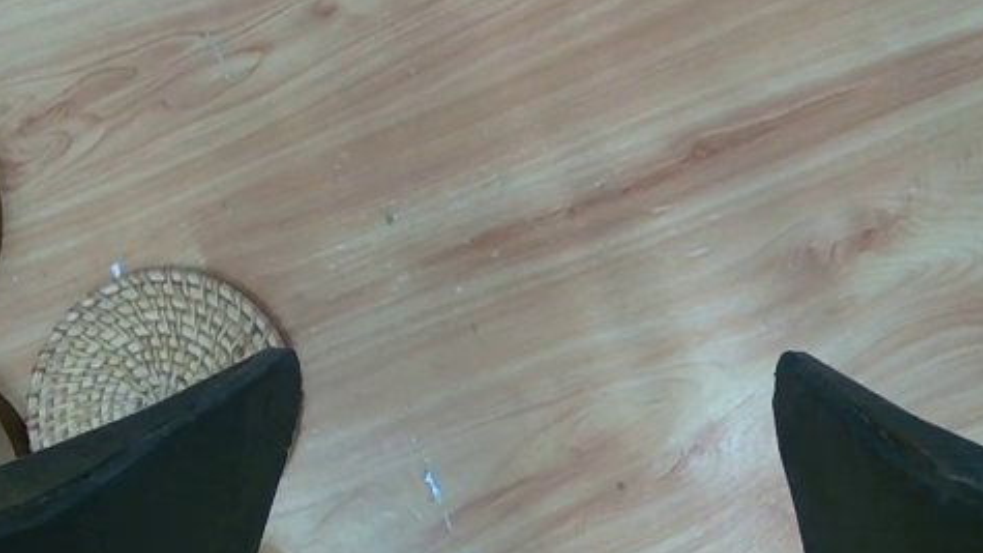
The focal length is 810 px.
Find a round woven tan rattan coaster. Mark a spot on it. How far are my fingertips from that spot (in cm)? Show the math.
Where the fingertips would meet: pixel (532, 374), depth ~ 14.9 cm
Round woven tan rattan coaster: pixel (162, 330), depth ~ 31.2 cm
Ahead = object depth - fingertip depth = 31.2 - 14.9 = 16.3 cm
Right of the fingertips ~ -15.2 cm
Down from the fingertips ~ 0.5 cm
Straight-line distance = sqrt(ahead**2 + right**2 + down**2) = sqrt(16.3**2 + (-15.2)**2 + 0.5**2) = 22.3 cm
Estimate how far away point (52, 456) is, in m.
0.093
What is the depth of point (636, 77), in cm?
31.3
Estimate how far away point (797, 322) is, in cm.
30.5
